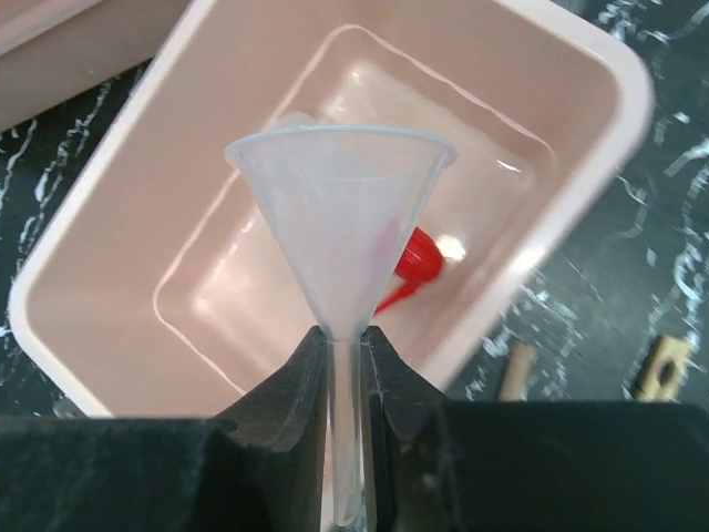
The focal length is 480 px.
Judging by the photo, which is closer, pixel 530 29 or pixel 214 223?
pixel 530 29

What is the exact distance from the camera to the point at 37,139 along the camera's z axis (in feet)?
1.457

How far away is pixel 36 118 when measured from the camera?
0.446m

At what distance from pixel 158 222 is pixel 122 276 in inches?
1.74

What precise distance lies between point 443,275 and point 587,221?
10.5 centimetres

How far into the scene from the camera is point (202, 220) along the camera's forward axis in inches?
13.82

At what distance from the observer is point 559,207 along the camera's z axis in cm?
19.9

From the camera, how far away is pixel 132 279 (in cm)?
32.8

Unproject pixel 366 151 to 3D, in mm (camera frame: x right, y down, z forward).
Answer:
(3, -31, 129)

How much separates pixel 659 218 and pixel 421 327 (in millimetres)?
175

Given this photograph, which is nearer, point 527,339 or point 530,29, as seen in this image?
point 530,29

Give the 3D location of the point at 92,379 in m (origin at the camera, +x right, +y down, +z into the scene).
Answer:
(-0.143, 0.062, 0.258)

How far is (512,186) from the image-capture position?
336mm

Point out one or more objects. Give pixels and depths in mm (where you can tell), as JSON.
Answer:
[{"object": "clear funnel", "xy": [340, 211]}, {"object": "pink tub", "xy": [246, 299], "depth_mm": 384}]

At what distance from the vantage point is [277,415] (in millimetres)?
78

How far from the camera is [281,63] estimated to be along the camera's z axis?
31.5 cm

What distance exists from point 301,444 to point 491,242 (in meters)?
0.283

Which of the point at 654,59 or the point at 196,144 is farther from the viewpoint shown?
the point at 654,59
